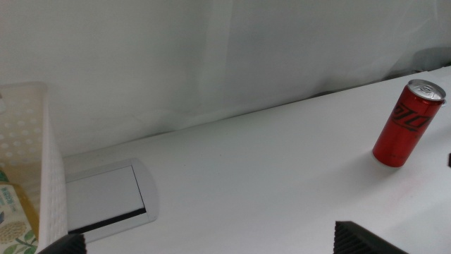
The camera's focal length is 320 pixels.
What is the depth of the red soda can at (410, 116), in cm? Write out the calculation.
True size ≈ 13.5 cm
Edge pixels: (380, 160), (433, 83)
Size in the image = sqrt((433 - 380)^2 + (160 - 83)^2) = 93 px
Depth = focal length * true size / size in the image = 320 * 13.5 / 93 = 46.5 cm
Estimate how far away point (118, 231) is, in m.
0.41
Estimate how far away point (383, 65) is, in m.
0.74
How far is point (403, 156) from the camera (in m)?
0.49
